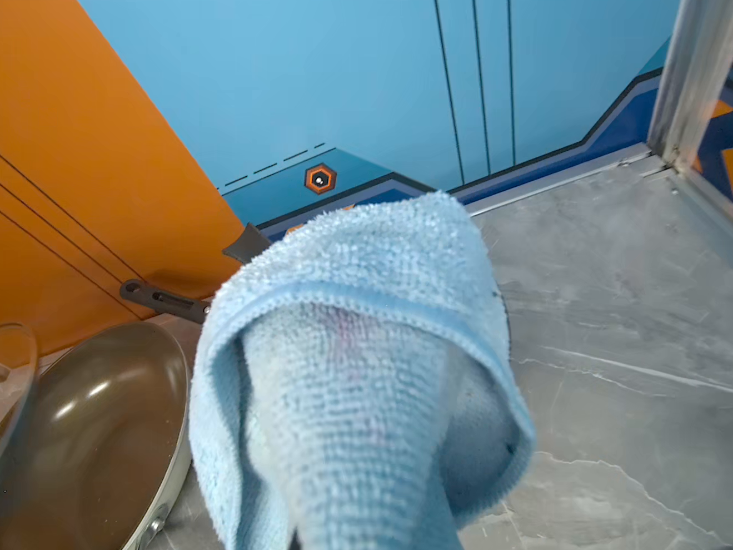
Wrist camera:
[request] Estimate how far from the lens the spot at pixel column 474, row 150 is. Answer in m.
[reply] 0.520 meters.
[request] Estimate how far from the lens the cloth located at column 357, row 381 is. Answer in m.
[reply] 0.070 meters.
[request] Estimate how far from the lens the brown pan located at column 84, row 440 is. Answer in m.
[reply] 0.491 meters.
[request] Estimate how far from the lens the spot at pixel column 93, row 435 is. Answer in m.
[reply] 0.492 meters.
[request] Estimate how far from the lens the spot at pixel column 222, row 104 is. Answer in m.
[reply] 0.424 meters.
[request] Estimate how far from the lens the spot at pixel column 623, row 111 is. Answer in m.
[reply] 0.509 meters.
